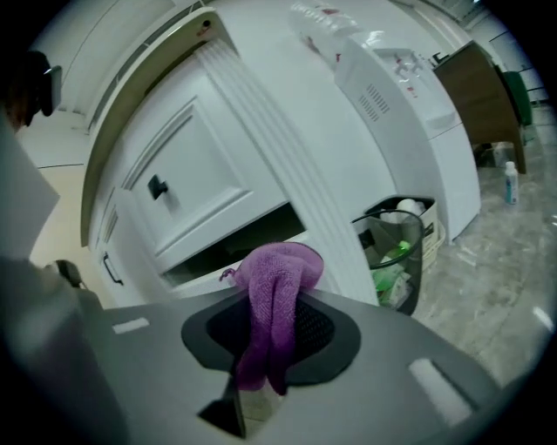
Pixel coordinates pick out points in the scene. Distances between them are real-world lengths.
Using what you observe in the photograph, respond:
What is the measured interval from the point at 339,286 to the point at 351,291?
2.2cm

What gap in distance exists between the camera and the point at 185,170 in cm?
15.0

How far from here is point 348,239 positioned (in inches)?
5.86

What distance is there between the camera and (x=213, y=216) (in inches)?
6.26

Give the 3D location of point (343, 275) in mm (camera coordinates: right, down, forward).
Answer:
(86, 70, 157)

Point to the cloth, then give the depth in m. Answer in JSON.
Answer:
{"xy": [279, 266], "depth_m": 0.086}

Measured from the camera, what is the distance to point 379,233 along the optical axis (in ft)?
1.38

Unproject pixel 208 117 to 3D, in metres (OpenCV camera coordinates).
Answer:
(-0.090, -0.135, 0.131)

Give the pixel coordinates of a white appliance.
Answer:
(410, 112)

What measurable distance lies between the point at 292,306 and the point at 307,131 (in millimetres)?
643

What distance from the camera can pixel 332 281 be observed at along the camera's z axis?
161 mm

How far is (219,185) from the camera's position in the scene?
15.2cm

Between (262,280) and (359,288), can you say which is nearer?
(262,280)

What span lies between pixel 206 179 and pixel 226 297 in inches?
5.53

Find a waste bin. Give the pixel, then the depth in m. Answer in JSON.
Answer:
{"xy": [400, 245], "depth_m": 0.294}

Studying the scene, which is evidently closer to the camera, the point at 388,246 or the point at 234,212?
the point at 234,212

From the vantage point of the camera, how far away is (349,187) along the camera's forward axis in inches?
21.52

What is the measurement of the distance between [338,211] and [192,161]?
0.20m

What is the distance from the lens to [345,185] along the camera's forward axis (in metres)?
0.55

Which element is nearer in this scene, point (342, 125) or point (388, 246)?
point (388, 246)
